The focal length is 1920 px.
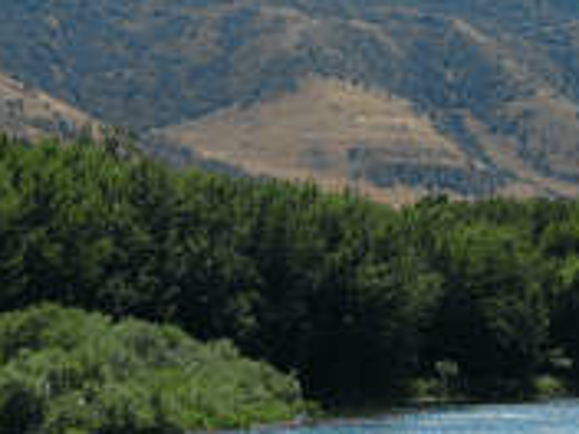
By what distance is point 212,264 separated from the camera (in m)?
79.5

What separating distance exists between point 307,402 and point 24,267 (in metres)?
12.4

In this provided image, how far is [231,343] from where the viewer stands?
248 ft

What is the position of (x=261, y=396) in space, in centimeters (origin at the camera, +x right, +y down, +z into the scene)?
(-102, 654, 7010)

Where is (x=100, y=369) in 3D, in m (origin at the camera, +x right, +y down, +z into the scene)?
(-6.15, 4.97, 62.18)

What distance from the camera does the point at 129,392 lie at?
60764mm

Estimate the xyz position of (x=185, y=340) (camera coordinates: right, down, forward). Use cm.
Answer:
(-386, 460, 7153)

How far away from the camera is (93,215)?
3020 inches

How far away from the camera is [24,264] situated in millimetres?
73610

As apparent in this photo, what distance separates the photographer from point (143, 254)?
258ft

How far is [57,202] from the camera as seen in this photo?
2997 inches

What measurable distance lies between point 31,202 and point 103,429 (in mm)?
17902

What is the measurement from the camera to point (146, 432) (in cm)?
6050

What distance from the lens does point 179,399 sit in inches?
2545

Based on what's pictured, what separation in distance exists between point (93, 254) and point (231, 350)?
6811 millimetres
